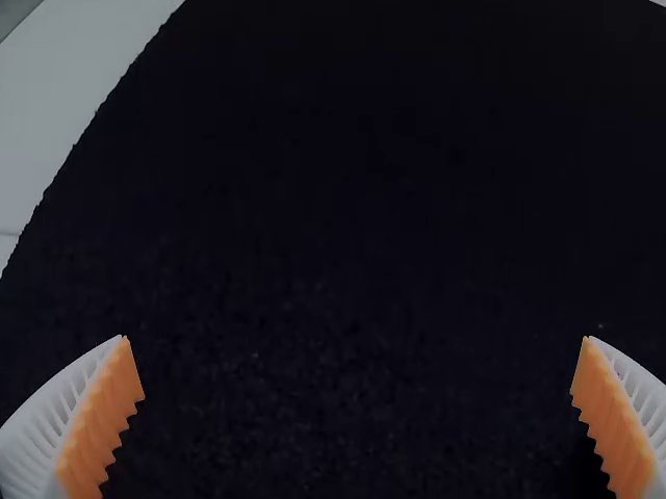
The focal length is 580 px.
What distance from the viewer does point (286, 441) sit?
225 millimetres

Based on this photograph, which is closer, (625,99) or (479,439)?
(479,439)

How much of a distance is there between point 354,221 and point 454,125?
0.111 meters

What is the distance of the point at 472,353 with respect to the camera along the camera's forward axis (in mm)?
259

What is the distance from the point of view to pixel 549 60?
44.0 centimetres

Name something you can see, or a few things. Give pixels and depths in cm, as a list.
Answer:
- bare mat (354, 187): 31.7 cm

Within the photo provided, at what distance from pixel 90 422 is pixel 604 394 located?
0.343 feet

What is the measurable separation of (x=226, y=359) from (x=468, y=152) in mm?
196

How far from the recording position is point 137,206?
11.57 inches

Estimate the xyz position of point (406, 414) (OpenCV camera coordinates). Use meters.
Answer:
(0.018, 0.066, 0.238)

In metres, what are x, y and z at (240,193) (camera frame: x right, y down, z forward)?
(-0.067, -0.036, 0.306)

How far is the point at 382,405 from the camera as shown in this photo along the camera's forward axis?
239 mm

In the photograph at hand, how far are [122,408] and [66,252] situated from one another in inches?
7.63

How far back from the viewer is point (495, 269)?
29.1 cm

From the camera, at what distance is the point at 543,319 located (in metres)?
0.275

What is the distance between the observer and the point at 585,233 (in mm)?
315

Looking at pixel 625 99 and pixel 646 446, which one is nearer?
pixel 646 446
